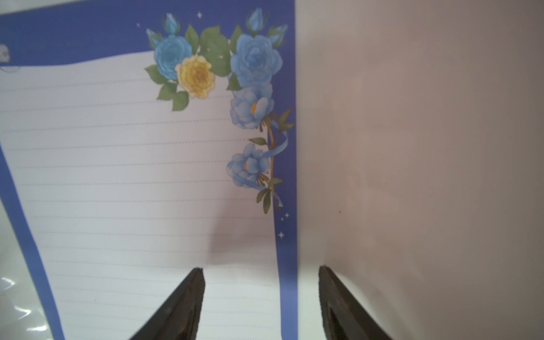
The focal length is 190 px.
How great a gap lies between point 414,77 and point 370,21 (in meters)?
0.028

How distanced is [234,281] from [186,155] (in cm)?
7.5

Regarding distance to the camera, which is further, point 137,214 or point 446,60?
point 137,214

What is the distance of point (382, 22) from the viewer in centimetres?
7.6

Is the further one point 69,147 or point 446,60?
point 69,147

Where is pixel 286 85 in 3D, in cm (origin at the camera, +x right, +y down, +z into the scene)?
(1.1, -3.5, 8.6)

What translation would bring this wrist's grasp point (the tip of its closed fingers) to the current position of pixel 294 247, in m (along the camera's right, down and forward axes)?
(0.017, -0.011, 0.010)

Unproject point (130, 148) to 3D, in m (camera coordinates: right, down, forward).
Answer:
(-0.068, -0.010, 0.098)

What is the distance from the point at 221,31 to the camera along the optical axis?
8.3 centimetres

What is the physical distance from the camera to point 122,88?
0.302 feet

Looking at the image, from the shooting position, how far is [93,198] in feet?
0.348

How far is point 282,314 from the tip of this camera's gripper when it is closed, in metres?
0.039

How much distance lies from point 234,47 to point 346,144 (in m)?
0.065

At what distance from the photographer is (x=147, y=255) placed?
113 millimetres

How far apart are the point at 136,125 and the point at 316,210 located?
3.92 inches

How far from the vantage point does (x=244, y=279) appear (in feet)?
0.370

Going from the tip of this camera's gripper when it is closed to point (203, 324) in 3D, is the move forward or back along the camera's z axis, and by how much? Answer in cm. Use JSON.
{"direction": "forward", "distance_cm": 2.7}

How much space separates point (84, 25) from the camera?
8.8cm

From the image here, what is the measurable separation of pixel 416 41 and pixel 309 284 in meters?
0.120

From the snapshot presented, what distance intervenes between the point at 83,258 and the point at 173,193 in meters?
0.074

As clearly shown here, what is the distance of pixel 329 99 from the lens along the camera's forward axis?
0.085 meters

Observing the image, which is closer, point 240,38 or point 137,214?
point 240,38

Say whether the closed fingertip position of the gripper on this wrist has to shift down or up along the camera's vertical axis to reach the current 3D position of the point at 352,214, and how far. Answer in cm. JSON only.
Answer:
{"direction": "up", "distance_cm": 3.0}

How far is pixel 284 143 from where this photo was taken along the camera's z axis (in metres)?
0.093

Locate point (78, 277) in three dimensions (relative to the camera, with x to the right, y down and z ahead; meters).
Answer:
(-0.117, 0.064, 0.121)
